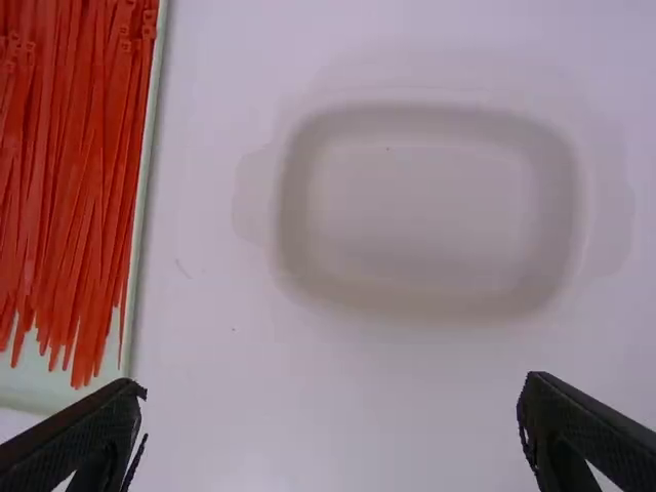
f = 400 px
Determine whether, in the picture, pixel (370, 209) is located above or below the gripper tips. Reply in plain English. Pixel (370, 209) appears above the gripper tips in the picture.
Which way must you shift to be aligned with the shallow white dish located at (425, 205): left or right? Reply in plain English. To center on the shallow white dish located at (425, 205), the arm must translate right.
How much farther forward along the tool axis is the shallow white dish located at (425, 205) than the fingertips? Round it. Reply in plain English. For the fingertips to be even with the shallow white dish located at (425, 205), the arm must advance 8 in.
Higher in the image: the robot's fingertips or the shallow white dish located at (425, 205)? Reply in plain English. In the image, the shallow white dish located at (425, 205) appears higher than the robot's fingertips.
